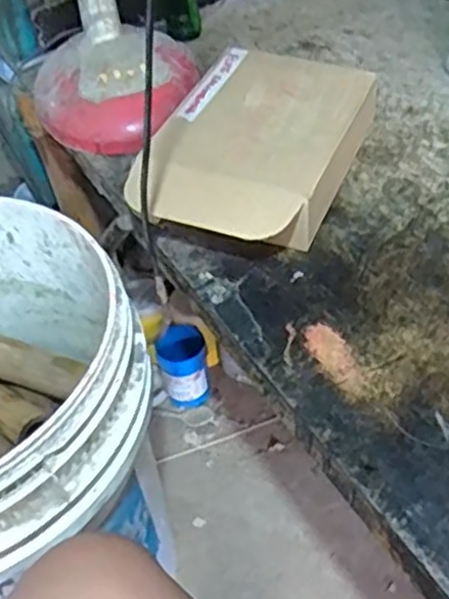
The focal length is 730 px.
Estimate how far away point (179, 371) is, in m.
1.242
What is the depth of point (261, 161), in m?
0.801
